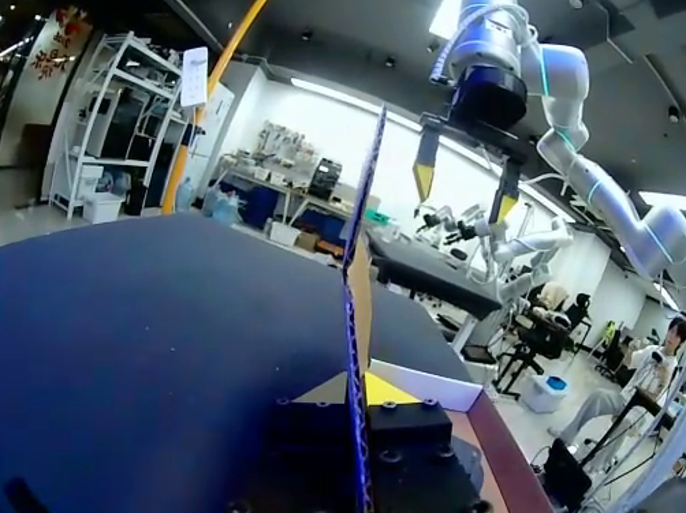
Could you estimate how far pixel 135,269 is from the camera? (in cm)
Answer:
approximately 30.8 cm
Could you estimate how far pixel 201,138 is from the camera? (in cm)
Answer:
approximately 359.3 cm
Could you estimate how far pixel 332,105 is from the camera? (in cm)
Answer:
approximately 459.2 cm
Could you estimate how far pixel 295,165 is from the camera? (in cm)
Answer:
approximately 473.4 cm
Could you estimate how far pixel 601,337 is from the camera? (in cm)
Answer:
approximately 440.4 cm
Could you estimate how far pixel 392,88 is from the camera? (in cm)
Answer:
approximately 414.9 cm
